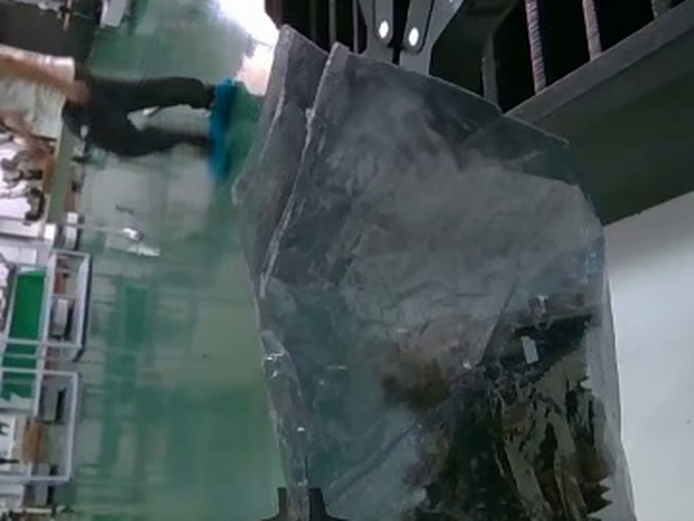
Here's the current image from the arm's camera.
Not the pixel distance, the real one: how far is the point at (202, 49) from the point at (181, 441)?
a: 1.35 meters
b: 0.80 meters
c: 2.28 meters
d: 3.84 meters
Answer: c: 2.28 meters
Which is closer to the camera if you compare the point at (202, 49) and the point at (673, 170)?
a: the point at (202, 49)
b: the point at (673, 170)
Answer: b: the point at (673, 170)
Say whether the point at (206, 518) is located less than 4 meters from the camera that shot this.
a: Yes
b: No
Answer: a: Yes
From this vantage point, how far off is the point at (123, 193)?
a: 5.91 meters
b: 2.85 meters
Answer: a: 5.91 meters
